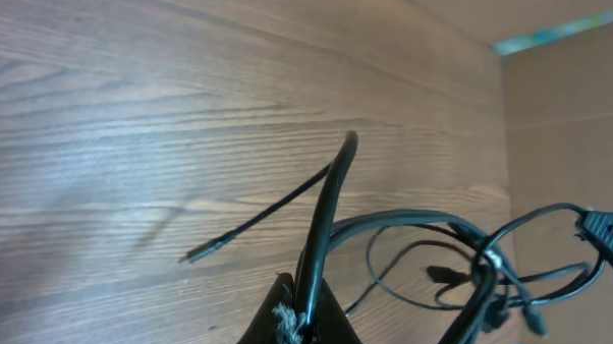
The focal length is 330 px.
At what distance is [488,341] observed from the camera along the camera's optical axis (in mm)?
769

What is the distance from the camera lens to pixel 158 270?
324 millimetres

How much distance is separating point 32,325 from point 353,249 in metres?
0.378

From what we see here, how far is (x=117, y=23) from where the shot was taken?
0.318 metres

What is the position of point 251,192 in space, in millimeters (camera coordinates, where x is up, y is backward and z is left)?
(-25, -398, 66)

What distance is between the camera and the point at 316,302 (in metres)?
0.075

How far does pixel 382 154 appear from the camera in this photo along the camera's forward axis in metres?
0.564

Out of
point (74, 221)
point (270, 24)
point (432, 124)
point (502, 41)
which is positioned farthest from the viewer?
point (502, 41)

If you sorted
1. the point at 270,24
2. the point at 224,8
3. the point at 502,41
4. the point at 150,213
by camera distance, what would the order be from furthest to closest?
the point at 502,41, the point at 270,24, the point at 224,8, the point at 150,213

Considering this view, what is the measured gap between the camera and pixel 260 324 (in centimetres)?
6.4

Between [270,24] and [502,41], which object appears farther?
[502,41]

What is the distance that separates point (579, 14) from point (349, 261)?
793 millimetres

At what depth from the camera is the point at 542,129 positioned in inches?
33.74

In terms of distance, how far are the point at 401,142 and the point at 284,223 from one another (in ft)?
0.958

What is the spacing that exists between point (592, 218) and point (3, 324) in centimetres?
46.8

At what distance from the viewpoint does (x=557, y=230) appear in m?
0.831

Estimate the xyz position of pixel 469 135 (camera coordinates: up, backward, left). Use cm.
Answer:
(8.5, -77.8, -38.6)

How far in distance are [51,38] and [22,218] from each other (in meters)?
0.155

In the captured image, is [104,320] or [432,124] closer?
[104,320]

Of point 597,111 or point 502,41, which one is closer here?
point 597,111

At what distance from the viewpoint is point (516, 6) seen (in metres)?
0.705

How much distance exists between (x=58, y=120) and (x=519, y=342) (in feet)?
3.683

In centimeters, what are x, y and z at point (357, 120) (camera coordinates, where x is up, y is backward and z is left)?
(8.2, -52.9, -8.2)
